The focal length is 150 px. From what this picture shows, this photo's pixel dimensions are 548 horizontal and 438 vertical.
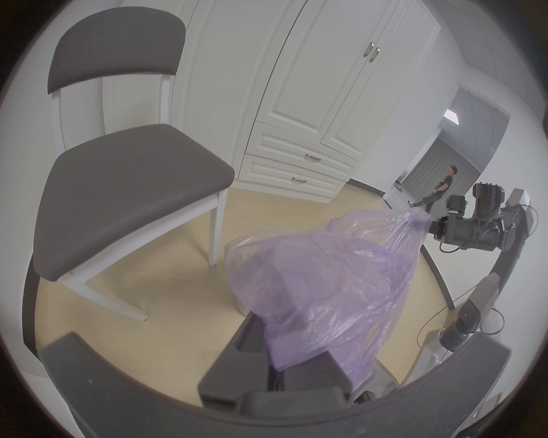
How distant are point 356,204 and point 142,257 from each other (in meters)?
1.831

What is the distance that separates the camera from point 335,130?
0.733m

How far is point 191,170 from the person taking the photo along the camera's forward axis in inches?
9.58

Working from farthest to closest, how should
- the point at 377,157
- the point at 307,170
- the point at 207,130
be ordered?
the point at 377,157 → the point at 307,170 → the point at 207,130

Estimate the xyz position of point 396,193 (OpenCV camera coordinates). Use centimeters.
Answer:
(343.6, -75.5, 334.7)

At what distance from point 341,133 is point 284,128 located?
0.357 m

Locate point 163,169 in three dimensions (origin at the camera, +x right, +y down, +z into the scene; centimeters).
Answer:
(-19.9, -9.2, 21.9)

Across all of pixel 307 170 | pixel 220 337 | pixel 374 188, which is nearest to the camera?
pixel 220 337

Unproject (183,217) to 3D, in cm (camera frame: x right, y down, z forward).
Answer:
(-17.5, -0.5, 25.8)

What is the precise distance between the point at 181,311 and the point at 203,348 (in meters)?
0.145

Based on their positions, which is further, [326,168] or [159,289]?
[326,168]

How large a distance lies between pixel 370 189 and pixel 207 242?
2356mm

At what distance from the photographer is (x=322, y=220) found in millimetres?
1062

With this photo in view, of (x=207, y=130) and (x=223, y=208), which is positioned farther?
(x=207, y=130)

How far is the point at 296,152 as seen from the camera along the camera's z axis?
2.646 ft

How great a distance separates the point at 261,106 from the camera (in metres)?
0.583

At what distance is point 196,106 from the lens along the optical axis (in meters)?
0.515

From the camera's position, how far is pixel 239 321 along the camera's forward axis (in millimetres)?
464

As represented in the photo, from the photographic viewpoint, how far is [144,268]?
1.442 feet

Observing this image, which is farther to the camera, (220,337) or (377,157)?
(377,157)

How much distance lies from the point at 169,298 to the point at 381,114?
141.7cm

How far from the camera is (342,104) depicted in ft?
2.017

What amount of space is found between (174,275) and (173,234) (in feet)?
0.648
